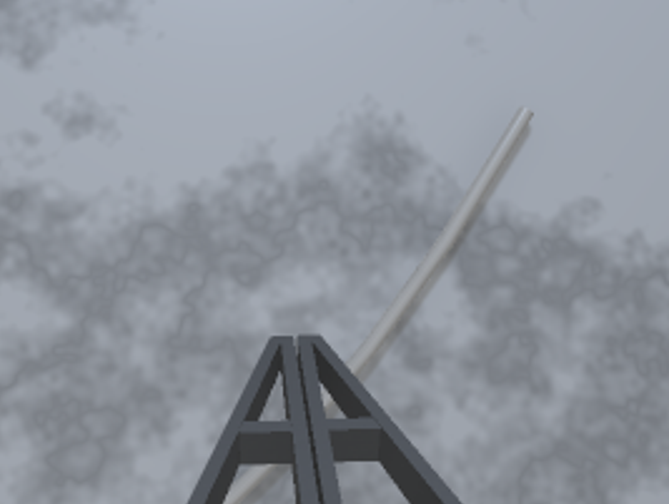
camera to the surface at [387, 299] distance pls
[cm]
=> 28.9 centimetres
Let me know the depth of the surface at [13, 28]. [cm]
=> 27.2 centimetres
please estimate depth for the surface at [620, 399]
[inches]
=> 11.9 inches
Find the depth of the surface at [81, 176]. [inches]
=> 10.7 inches
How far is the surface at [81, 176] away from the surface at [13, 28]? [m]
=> 0.064 metres
